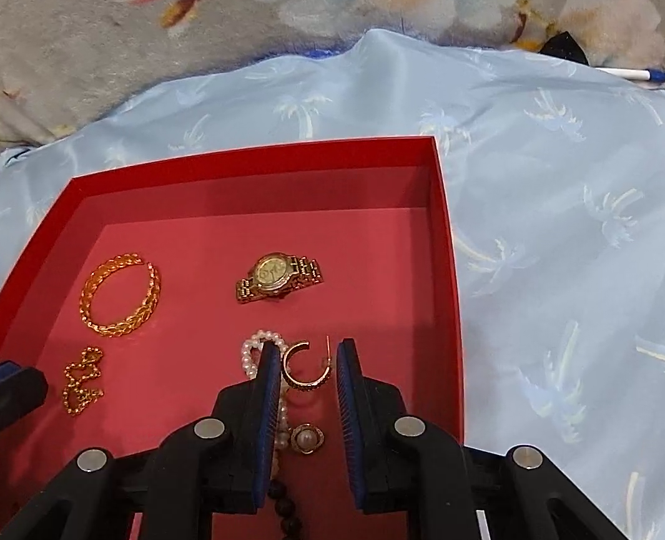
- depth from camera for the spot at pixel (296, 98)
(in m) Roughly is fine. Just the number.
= 0.26
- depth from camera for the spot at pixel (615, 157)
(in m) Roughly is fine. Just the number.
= 0.19
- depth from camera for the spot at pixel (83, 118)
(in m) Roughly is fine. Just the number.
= 0.37
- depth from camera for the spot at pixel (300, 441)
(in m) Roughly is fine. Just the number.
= 0.15
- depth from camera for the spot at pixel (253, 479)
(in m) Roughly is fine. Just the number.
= 0.07
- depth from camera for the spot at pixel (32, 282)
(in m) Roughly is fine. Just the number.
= 0.19
